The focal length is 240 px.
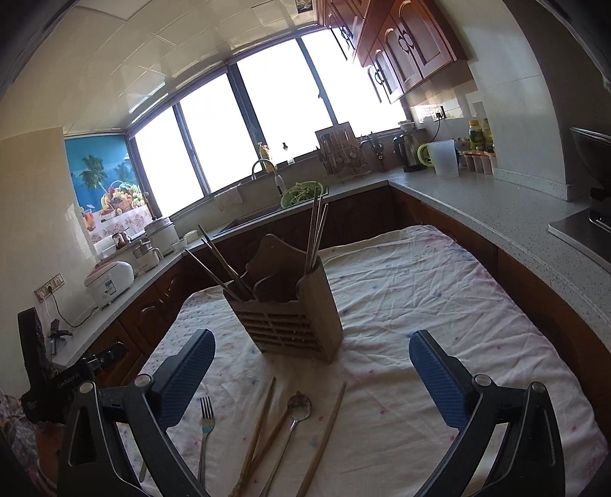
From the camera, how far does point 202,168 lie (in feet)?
6.456

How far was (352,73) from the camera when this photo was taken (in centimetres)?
151.8

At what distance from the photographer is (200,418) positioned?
0.279 metres

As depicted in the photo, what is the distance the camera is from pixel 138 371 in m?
0.874

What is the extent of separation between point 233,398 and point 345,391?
0.174 metres

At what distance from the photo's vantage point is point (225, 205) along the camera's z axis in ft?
6.141

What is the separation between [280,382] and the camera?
1.039 ft

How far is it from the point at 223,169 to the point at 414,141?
1.645m

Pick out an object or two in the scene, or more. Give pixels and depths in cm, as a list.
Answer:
- kettle [408, 153]: 117.0 cm

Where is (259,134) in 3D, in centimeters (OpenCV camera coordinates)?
(-44.0, -110.7, 178.9)

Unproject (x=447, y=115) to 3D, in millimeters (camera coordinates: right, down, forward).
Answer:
(865, -929, 1082)

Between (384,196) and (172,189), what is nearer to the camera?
(384,196)

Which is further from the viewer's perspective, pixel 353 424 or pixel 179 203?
pixel 179 203

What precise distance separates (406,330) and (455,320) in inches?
3.07

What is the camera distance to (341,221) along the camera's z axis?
1328 mm

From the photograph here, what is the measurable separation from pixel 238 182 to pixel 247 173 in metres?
0.115

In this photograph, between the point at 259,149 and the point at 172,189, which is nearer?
the point at 259,149

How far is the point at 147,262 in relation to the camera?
139.0 cm
